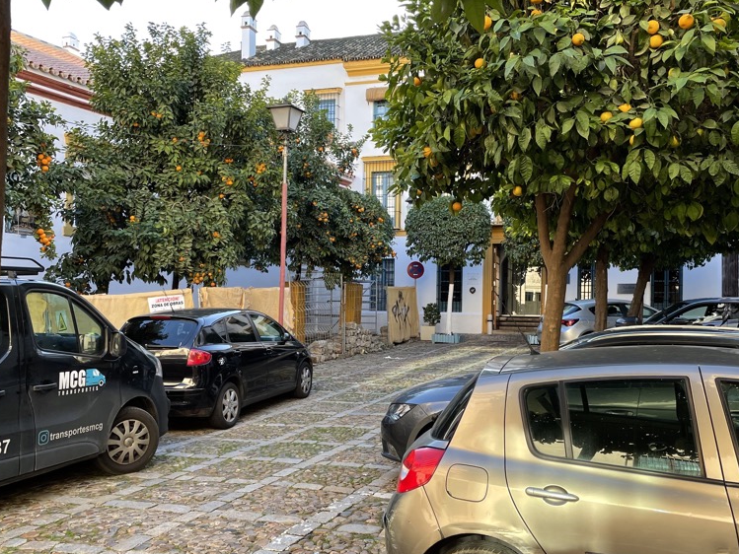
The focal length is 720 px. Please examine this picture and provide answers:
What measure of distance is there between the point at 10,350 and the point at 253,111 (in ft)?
34.4

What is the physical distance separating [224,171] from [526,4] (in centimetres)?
877

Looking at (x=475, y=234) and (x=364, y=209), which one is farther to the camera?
(x=475, y=234)

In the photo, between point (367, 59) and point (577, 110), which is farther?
point (367, 59)

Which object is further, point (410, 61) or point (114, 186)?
point (114, 186)

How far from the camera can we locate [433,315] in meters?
27.0

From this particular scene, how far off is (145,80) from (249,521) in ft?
36.7

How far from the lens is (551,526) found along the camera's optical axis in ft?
10.5

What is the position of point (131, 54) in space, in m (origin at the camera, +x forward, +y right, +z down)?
(14.56, -4.72, -4.41)

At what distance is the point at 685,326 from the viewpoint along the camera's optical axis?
197 inches

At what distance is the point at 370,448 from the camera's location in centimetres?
838

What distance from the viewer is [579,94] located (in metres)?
6.46

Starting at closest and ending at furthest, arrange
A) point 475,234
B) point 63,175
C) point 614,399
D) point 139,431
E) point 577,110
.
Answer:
point 614,399 → point 577,110 → point 139,431 → point 63,175 → point 475,234

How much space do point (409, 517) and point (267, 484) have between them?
353 cm

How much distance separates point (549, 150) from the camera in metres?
6.54

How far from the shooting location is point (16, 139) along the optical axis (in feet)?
37.8

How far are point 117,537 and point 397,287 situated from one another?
20.5m

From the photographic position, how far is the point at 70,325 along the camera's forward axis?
678 cm

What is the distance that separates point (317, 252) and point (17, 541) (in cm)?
1440

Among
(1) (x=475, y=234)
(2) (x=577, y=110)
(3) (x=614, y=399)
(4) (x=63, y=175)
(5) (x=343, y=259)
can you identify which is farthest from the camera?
(1) (x=475, y=234)

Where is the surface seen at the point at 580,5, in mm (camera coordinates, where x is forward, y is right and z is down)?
(6656, 1947, -2501)

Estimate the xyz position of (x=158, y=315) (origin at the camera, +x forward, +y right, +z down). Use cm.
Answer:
(996, -291, 54)

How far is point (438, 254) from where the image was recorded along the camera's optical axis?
1027 inches
